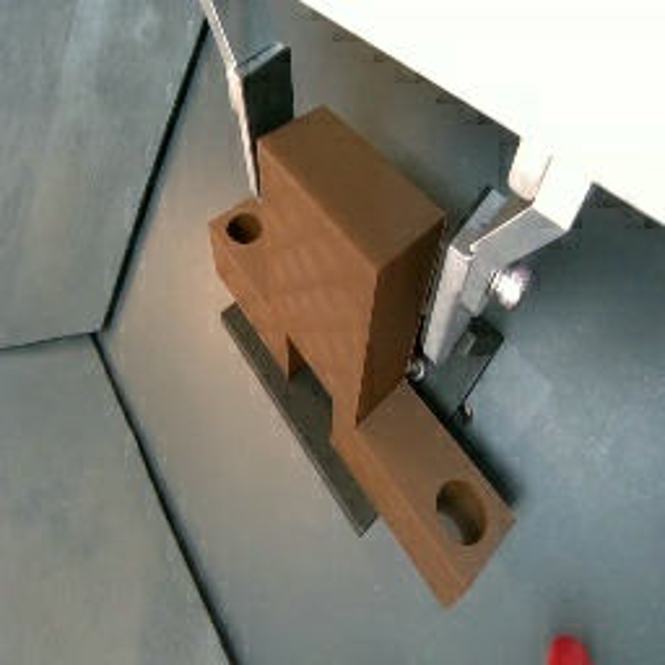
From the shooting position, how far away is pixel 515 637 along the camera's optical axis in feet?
0.587

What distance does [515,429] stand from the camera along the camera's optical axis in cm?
18.0

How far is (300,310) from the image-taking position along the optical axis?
167 mm

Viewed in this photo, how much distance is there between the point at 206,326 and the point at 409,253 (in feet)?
0.687

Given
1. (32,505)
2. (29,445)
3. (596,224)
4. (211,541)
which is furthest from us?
(29,445)

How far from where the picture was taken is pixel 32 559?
297 millimetres

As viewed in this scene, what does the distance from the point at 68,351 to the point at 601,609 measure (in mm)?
418

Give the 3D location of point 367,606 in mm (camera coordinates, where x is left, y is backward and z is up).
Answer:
(-23, -221, -113)

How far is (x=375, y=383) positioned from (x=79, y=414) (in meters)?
0.302

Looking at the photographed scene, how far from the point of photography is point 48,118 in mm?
310

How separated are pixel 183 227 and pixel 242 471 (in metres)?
0.148

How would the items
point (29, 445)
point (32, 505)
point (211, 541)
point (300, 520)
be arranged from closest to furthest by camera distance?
point (300, 520) < point (211, 541) < point (32, 505) < point (29, 445)

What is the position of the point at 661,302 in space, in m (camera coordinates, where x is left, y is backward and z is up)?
(-0.127, -0.152, 0.008)

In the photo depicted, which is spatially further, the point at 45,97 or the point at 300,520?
the point at 45,97

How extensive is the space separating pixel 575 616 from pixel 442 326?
12.0cm

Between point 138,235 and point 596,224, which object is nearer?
point 596,224

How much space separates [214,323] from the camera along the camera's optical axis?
11.53 inches

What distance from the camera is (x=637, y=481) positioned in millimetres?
155

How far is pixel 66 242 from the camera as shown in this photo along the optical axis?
0.343m

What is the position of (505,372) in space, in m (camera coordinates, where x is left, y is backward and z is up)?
(-0.081, -0.183, -0.014)

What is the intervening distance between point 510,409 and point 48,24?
35.9cm

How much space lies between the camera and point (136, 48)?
29.6 centimetres

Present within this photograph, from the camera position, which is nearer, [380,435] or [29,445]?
[380,435]
